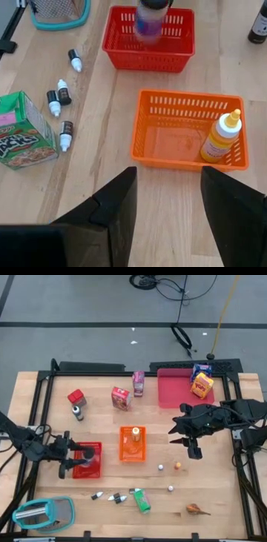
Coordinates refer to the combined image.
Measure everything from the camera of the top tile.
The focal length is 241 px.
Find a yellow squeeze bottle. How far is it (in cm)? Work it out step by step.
Position in the image: (221, 136)
Opposite edges: (211, 129), (235, 141)
Span in the image = sqrt((235 - 211)**2 + (141 - 129)**2) = 27 px
Physical span ~ 3.3 cm
Depth = focal length * physical span / span in the image = 241 * 3.3 / 27 = 29.5 cm
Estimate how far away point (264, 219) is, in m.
0.061
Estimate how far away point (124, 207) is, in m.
0.073
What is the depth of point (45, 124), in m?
0.331
